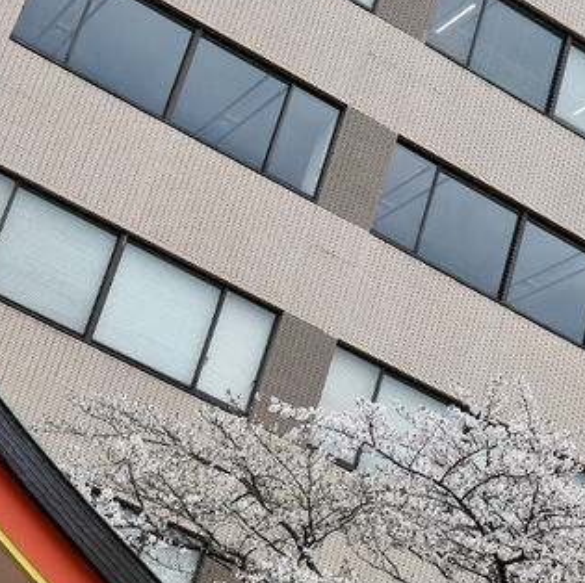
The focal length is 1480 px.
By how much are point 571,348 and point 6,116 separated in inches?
352

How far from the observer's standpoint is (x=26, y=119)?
59.4 ft

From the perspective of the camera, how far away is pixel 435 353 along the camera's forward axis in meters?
20.4

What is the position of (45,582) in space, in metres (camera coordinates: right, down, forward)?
(-0.97, 1.15, 5.76)

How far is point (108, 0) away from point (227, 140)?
2362 millimetres

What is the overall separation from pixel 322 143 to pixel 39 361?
211 inches

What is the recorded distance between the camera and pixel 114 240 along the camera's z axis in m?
18.4

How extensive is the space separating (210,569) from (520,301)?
6.66 m

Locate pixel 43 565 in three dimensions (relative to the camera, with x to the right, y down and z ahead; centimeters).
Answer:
(-98, 108, 578)

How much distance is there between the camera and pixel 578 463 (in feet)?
54.7

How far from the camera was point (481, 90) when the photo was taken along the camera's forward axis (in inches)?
867

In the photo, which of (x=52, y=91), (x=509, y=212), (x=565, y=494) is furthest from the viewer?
(x=509, y=212)

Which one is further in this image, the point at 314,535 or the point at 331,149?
the point at 331,149

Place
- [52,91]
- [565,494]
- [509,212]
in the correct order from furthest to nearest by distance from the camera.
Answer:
[509,212] → [52,91] → [565,494]

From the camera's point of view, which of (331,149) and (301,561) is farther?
(331,149)

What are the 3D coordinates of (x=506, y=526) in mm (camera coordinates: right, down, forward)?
(2121, 2339, 14853)

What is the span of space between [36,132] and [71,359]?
2.84m

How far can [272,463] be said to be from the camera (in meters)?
16.1

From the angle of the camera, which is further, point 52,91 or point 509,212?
point 509,212

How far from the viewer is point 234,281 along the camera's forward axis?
18913mm

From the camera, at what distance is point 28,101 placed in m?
18.2

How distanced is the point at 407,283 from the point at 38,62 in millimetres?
5823

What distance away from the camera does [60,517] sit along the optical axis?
228 inches
